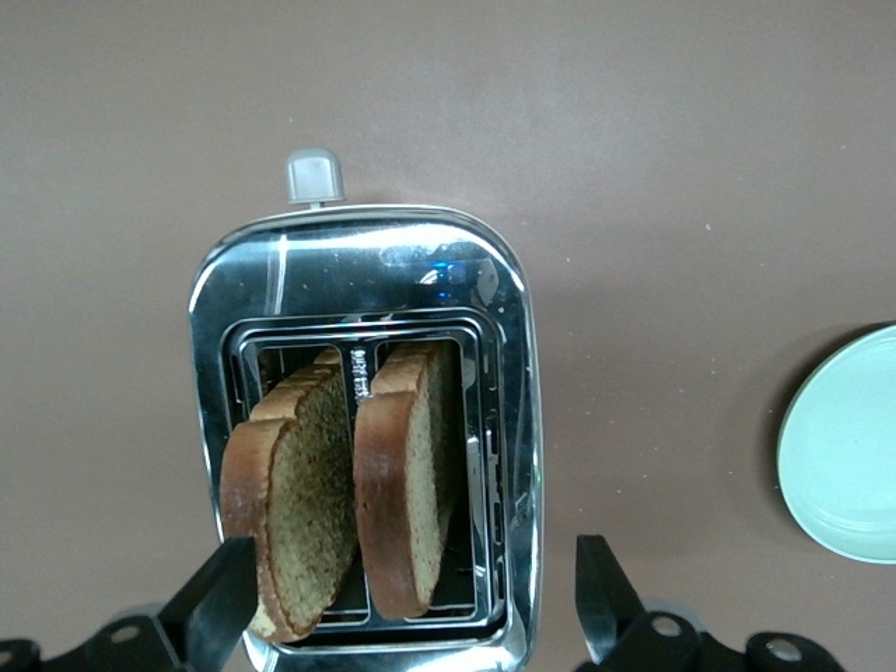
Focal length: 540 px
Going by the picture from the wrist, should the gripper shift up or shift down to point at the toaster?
Up

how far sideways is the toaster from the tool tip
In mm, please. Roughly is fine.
Left: 33 millimeters

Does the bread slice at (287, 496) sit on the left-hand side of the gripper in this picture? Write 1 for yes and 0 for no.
1

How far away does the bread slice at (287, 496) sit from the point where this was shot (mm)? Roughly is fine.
Around 219 millimeters

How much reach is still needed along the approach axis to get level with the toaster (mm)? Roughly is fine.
Around 66 millimeters

